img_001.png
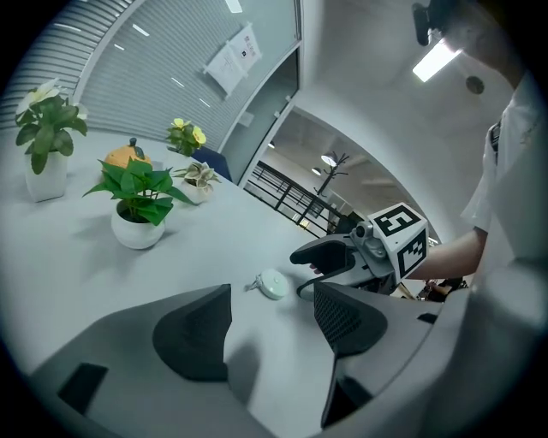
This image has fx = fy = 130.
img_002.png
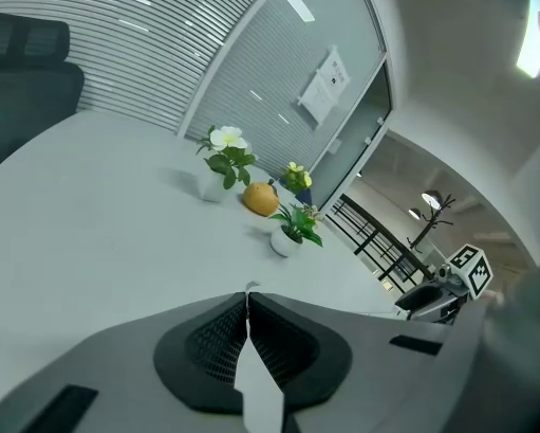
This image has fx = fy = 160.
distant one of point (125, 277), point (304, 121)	Point (304, 121)
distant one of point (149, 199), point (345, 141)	Point (345, 141)
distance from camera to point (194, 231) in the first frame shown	19.4 centimetres
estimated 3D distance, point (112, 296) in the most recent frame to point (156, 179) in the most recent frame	23.7 centimetres
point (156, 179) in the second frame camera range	25.5 centimetres
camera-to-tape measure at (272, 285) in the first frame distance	17.7 centimetres
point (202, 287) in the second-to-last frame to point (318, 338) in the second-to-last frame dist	16.7 centimetres
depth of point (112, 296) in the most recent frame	8.5 centimetres
